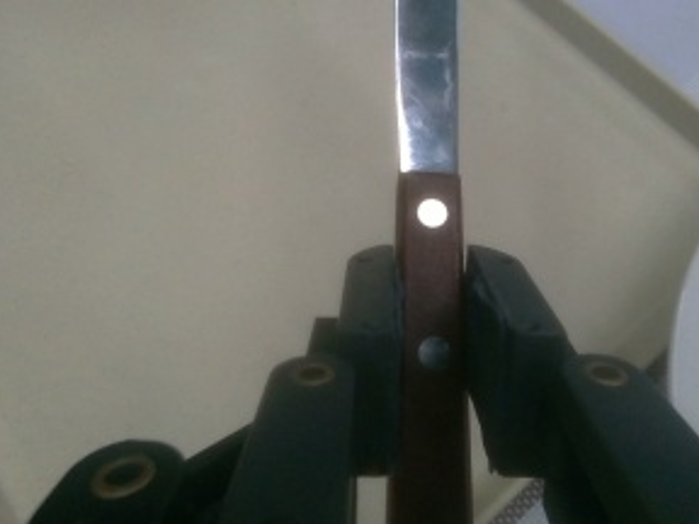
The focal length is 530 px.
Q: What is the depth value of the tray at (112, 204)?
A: approx. 19.6 centimeters
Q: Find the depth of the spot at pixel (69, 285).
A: approx. 18.6 centimeters
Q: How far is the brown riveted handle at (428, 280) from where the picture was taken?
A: approx. 8.7 centimeters
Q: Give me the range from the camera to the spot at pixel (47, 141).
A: approx. 20.6 centimeters
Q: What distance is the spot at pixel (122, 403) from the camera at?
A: approx. 17.2 centimeters
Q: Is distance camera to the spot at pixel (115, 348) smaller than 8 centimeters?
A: no
